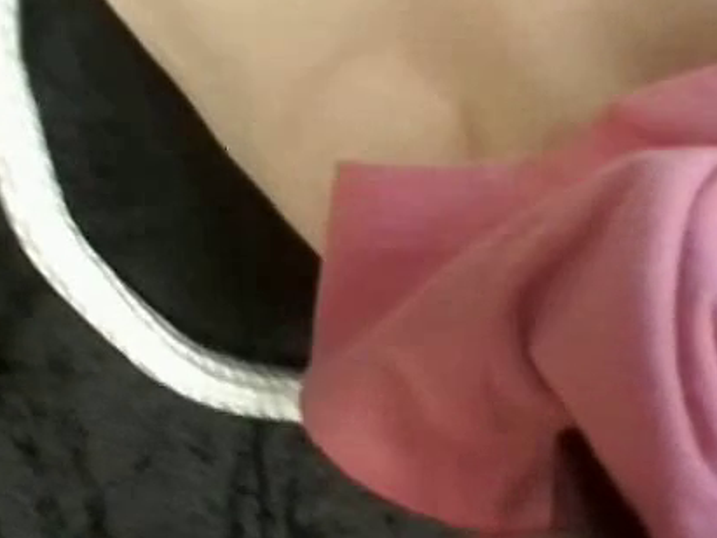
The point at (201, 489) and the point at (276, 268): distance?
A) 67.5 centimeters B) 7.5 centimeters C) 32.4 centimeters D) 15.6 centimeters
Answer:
B
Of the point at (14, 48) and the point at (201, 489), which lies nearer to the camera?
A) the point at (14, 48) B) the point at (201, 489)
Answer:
A
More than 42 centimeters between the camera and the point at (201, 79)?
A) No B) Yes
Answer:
A
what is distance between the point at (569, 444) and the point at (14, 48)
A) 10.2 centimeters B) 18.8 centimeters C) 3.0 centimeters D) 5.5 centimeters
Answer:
B
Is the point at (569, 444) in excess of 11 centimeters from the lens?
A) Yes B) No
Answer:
A
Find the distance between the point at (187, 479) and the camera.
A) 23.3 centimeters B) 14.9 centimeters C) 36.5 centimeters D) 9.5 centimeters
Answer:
C
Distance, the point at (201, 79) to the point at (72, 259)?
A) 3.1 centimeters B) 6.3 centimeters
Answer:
B
